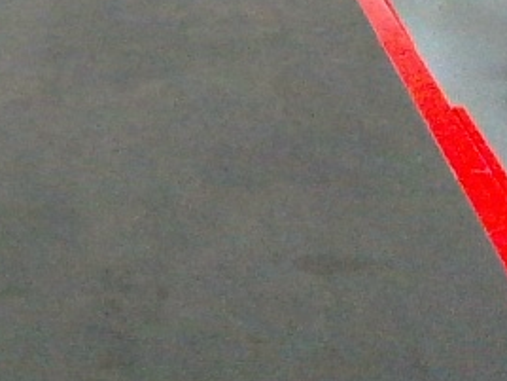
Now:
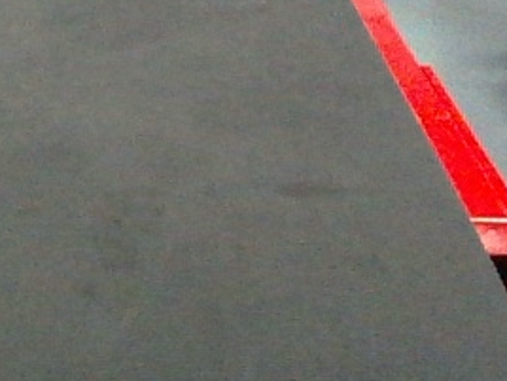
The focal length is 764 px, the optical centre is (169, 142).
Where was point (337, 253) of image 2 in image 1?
[369, 346]
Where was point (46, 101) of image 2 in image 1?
[38, 150]
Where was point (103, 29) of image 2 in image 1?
[102, 62]
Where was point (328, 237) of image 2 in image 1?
[358, 326]
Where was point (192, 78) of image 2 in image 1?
[199, 122]
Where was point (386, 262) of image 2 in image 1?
[427, 359]
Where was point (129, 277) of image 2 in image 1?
[128, 379]
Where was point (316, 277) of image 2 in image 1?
[346, 379]
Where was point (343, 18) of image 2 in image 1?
[363, 49]
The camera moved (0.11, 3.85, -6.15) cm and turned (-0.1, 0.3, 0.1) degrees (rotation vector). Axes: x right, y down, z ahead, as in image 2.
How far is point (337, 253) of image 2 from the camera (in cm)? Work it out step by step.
Same point in image 1: (369, 346)
Lens distortion: small
Without the rotation = (369, 346) rotated by (0.1, -0.3, -0.1) degrees = (365, 344)
Disparity in y = 344 − 253 = 91 px
Pixels from centre = 344 − 142 = 202 px
Depth = (focal length × move down − pixels from centre × move ahead) / disparity = (764 × 3.85 − 202 × (-6.15)) / 91 = (2941.4 − (-1242.3)) / 91 = 4183.7 / 91 = 46.0 cm
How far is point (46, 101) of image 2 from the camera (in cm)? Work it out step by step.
Same point in image 1: (38, 150)
Lens distortion: small
Without the rotation = (38, 150) rotated by (0.1, -0.3, -0.1) degrees = (34, 149)
Disparity in y = 149 − 101 = 48 px
Pixels from centre = 149 − 142 = 7 px
Depth = (focal length × move down − pixels from centre × move ahead) / disparity = (764 × 3.85 − 7 × (-6.15)) / 48 = (2941.4 − (-43.05)) / 48 = 2984.45 / 48 = 62.2 cm
